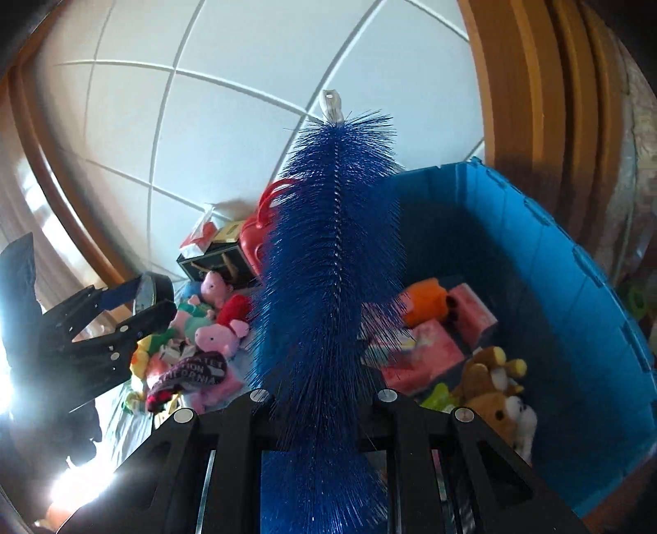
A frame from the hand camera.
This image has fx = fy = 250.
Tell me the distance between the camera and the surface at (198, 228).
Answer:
The camera sees the surface at (198, 228) at a depth of 715mm.
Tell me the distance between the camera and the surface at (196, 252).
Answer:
The camera sees the surface at (196, 252) at a depth of 702mm.
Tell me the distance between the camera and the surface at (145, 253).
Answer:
The camera sees the surface at (145, 253) at a depth of 946mm.
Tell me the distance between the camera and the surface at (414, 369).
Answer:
The camera sees the surface at (414, 369) at a depth of 414mm.
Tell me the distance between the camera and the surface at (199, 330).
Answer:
The camera sees the surface at (199, 330) at a depth of 593mm.
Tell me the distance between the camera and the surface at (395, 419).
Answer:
The camera sees the surface at (395, 419) at a depth of 70mm.
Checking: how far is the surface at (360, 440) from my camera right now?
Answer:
The camera sees the surface at (360, 440) at a depth of 69mm.
